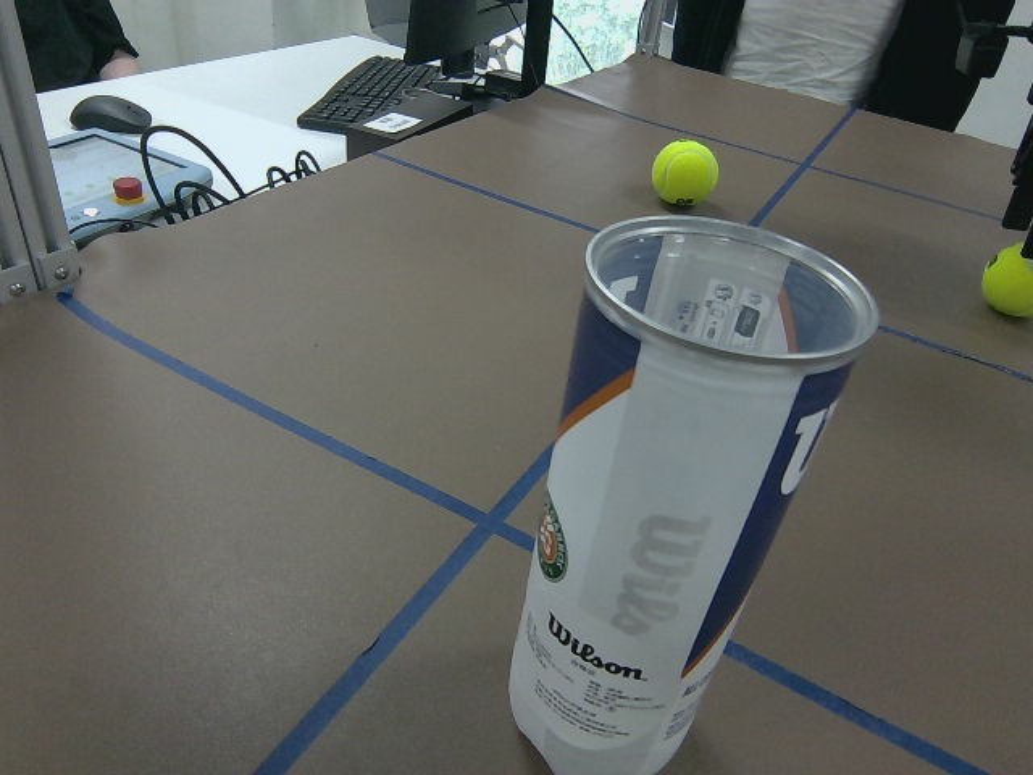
Q1. A vertical line starts at the photo's centre and slides sideways. To cross the yellow-green tennis ball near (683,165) before reaching a side edge, which way should it slide, right or left?
A1. Right.

Q2. Is the yellow-green tennis ball neither right of the centre nor in the exact middle of the photo?
A2. No.

